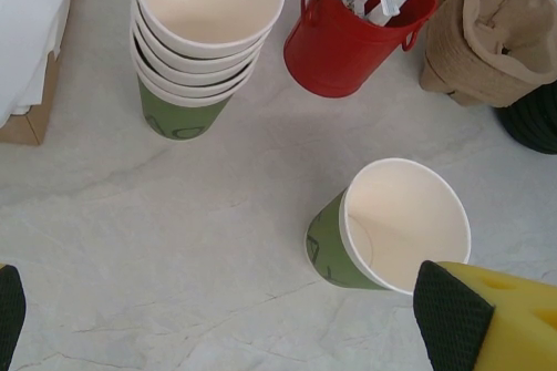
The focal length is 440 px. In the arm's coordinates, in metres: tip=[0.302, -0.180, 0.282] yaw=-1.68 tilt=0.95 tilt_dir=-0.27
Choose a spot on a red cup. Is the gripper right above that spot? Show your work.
Red cup: at (356, 38)
Where the gripper would land: (142, 329)
Offset right in the picture: about 0.153 m
Offset up in the picture: about 0.212 m
Picture right, in the arm's axes = (cos(yaw), sin(yaw)) = (cos(-1.68), sin(-1.68)) = (-0.109, -0.994)
Picture up, in the arm's axes = (-sin(yaw), cos(yaw)) = (0.994, -0.109)
Move = offset right * picture right + offset up * picture up = 0.153 * (-0.109, -0.994) + 0.212 * (0.994, -0.109) = (0.194, -0.175) m
New position = tip + move = (0.302, -0.180) + (0.194, -0.175) = (0.496, -0.355) m
Length of the move = sqrt(0.194^2 + (-0.175)^2) = 0.261 m
Lined up (within 0.02 m)? 0.261 >= 0.02, so no
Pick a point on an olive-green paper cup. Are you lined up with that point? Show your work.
Olive-green paper cup: at (385, 229)
Where the gripper would land: (142, 329)
Offset right in the picture: about 0.201 m
Offset up in the picture: about 0.076 m
Picture right, in the arm's axes = (cos(yaw), sin(yaw)) = (cos(-1.68), sin(-1.68)) = (-0.109, -0.994)
Picture up, in the arm's axes = (-sin(yaw), cos(yaw)) = (0.994, -0.109)
Move = offset right * picture right + offset up * picture up = 0.201 * (-0.109, -0.994) + 0.076 * (0.994, -0.109) = (0.054, -0.208) m
New position = tip + move = (0.302, -0.180) + (0.054, -0.208) = (0.356, -0.388) m
Length of the move = sqrt(0.054^2 + (-0.208)^2) = 0.215 m
Lined up (within 0.02 m)? 0.215 >= 0.02, so no
